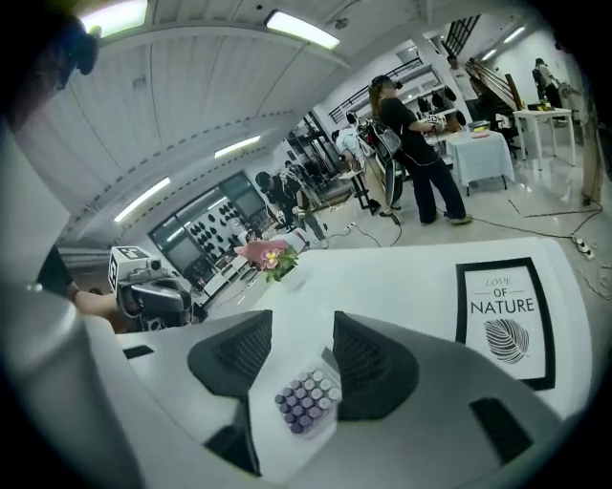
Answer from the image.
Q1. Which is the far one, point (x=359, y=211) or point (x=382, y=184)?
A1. point (x=359, y=211)

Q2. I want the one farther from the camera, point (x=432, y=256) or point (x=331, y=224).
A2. point (x=331, y=224)

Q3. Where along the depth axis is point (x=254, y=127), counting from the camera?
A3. 2.90 m

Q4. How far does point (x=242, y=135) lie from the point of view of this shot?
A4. 2.91 m

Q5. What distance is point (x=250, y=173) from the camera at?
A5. 4.36 m

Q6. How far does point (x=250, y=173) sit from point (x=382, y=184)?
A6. 4.23 m

